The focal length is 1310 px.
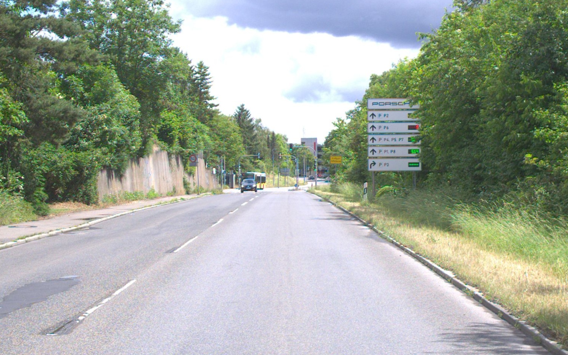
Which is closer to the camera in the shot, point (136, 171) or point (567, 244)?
point (567, 244)

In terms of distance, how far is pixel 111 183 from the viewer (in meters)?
60.5

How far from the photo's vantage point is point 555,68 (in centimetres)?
3248

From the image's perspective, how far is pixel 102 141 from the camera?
56.9m

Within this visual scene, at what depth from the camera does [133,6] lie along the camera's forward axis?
73105 mm

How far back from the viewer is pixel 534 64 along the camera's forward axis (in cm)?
3278

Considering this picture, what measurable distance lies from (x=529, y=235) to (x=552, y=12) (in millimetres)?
10548

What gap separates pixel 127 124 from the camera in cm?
6134

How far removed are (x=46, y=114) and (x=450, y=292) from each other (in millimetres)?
29868

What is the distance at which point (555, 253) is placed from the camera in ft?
70.5

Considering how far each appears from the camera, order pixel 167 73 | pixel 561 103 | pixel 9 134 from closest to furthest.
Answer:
1. pixel 561 103
2. pixel 9 134
3. pixel 167 73

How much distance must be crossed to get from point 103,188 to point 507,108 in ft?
85.2

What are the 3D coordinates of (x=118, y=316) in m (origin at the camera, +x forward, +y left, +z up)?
(13.50, 1.71, -1.43)

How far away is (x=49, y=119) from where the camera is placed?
46588mm

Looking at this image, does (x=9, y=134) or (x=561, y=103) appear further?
(x=9, y=134)

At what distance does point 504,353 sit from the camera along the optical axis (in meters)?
11.1

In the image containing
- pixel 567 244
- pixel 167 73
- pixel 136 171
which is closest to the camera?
pixel 567 244

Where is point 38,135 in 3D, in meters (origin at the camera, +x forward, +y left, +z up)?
(45.10, 8.44, 1.42)

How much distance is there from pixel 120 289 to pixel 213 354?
19.6ft

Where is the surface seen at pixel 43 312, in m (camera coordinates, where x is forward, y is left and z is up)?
(14.30, 2.62, -1.46)

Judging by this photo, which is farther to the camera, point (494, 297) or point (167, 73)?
point (167, 73)

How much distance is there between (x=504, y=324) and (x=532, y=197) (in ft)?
55.2

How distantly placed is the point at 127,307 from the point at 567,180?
54.2 feet
